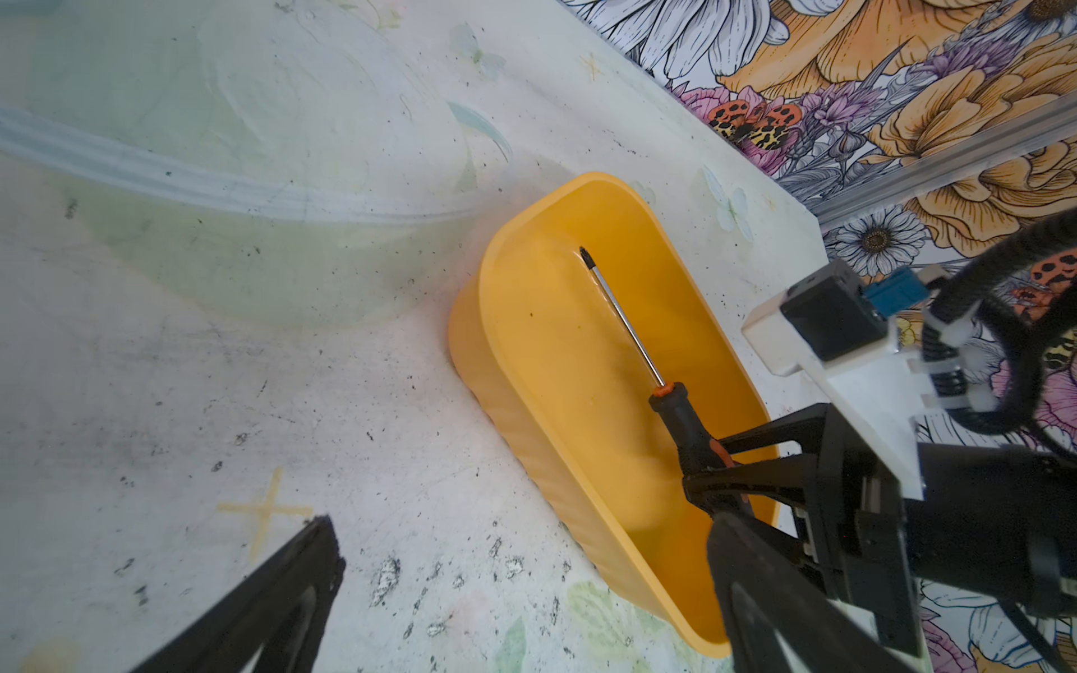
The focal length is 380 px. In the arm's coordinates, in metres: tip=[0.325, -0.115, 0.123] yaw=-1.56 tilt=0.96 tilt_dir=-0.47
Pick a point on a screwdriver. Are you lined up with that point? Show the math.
Screwdriver: pixel (701, 454)
Spot straight below the gripper: (394, 512)
Error right in the image ≈ 0.173 m
Error up in the image ≈ 0.024 m
Image right, in the arm's axes = (cos(yaw), sin(yaw)) = (cos(-1.56), sin(-1.56)) = (0.011, -1.000)
Image up, in the arm's axes = (-sin(yaw), cos(yaw)) = (1.000, 0.011)
Move = error right × image right + error up × image up = 0.173 × (0.011, -1.000) + 0.024 × (1.000, 0.011) = (0.026, -0.173) m
Goal = tip + move = (0.325, -0.115) + (0.026, -0.173) = (0.351, -0.288) m
Distance to move = √(0.026² + (-0.173)²) = 0.175 m
Lined up (within 0.02 m)? 0.175 ≥ 0.02, so no
